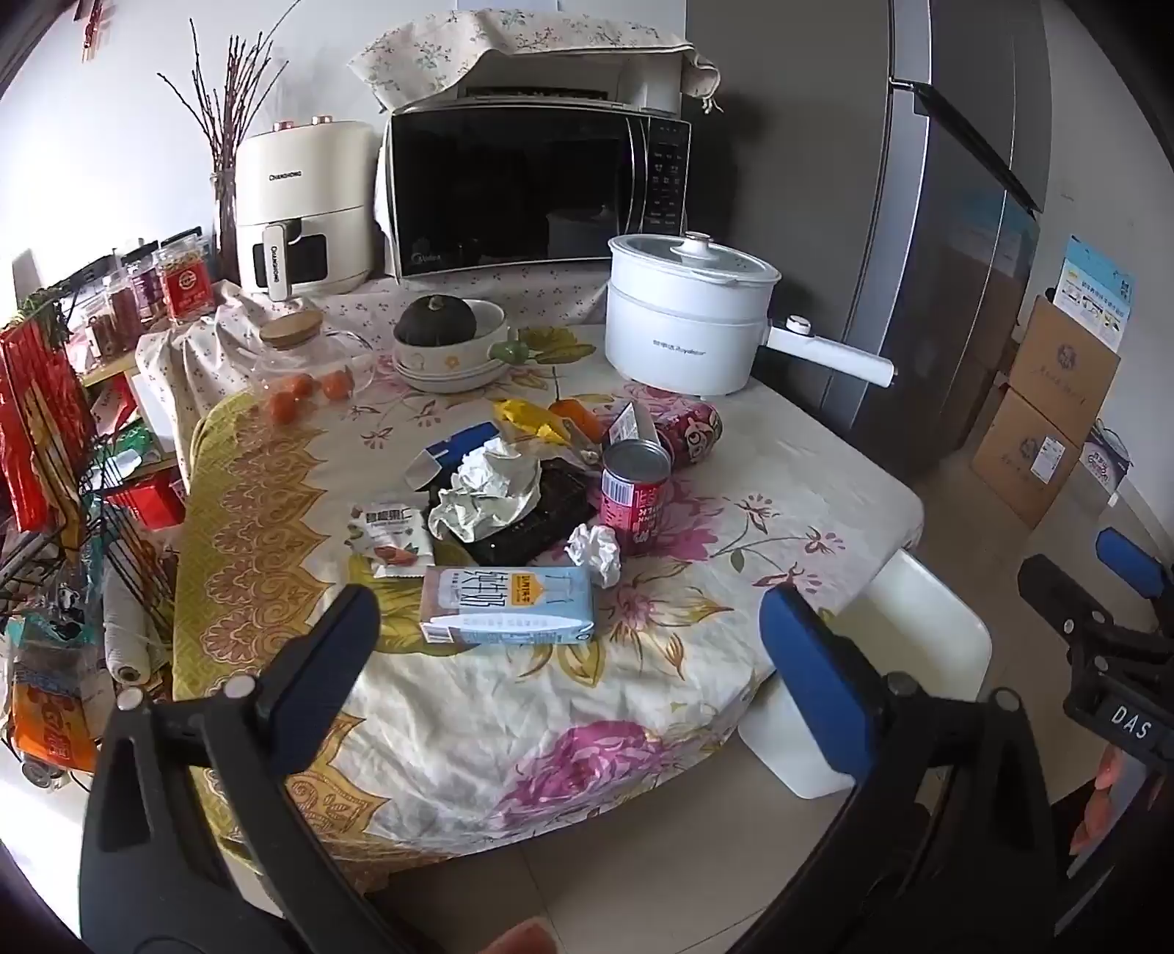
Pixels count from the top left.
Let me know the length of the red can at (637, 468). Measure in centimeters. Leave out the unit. 9.2
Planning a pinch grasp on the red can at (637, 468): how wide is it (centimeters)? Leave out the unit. 4.5
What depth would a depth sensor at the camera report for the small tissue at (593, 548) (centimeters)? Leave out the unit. 33.0
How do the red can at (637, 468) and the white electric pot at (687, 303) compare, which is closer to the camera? red can
